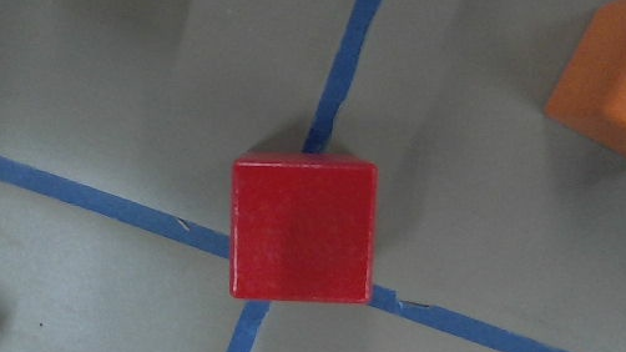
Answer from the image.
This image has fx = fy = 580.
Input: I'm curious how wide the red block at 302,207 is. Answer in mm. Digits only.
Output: 48
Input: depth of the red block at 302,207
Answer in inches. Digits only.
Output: 7.8
